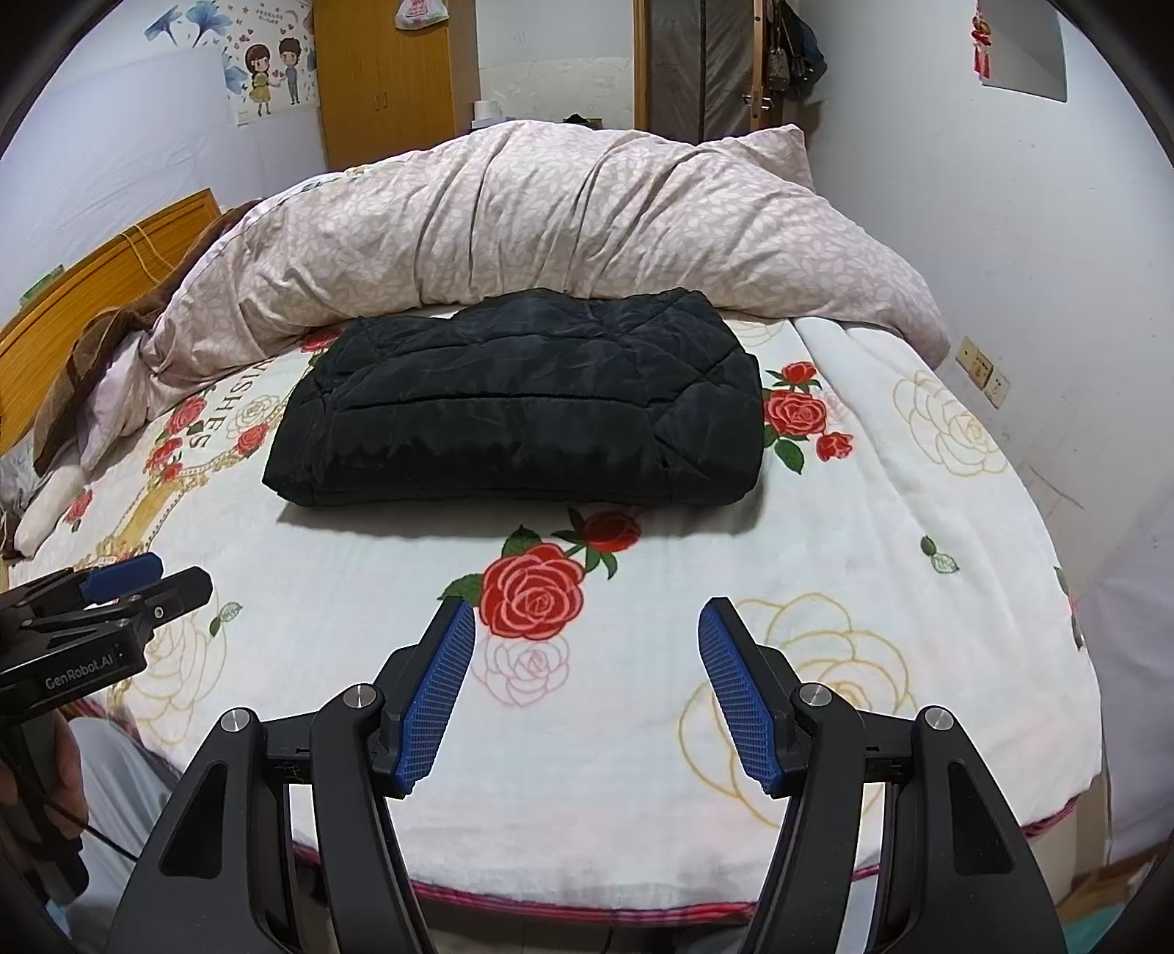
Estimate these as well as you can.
<question>Tell me the distance from the viewpoint to the large red rose at column 532, row 594.</question>
<answer>approx. 35.9 cm</answer>
<question>What width must the gripper clear to close on the large red rose at column 532, row 594?</question>
<answer>approx. 8.3 cm</answer>
